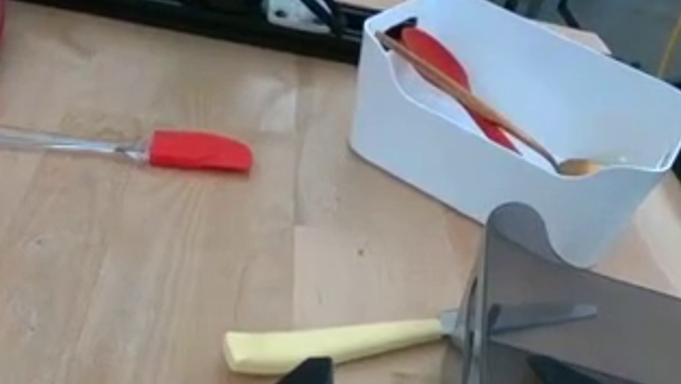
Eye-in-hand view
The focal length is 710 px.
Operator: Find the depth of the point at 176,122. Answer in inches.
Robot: The range from the camera to the point at 176,122 is 17.8 inches.
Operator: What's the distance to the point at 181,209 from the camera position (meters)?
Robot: From the viewpoint of this photo, the point at 181,209 is 0.384 meters away.
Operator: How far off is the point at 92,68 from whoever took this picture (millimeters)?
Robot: The point at 92,68 is at a depth of 482 millimeters.
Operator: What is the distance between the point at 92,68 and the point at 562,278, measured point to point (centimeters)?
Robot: The distance from the point at 92,68 to the point at 562,278 is 33.5 centimeters.
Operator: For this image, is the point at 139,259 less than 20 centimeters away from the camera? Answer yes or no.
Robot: no
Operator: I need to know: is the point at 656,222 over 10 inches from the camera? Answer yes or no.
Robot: yes
